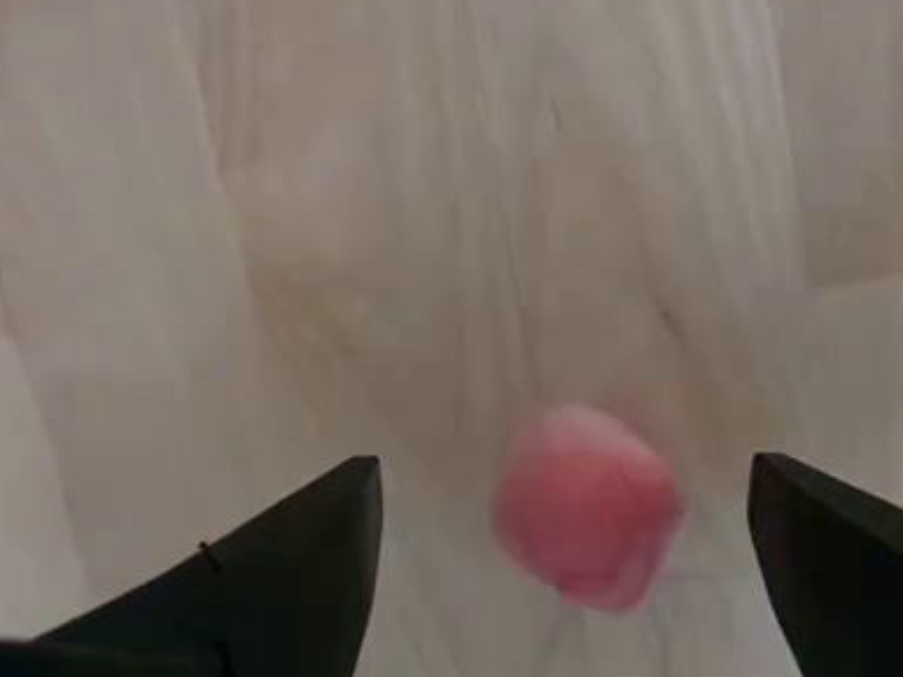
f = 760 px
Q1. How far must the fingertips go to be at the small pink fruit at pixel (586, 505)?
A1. 0.2 inches

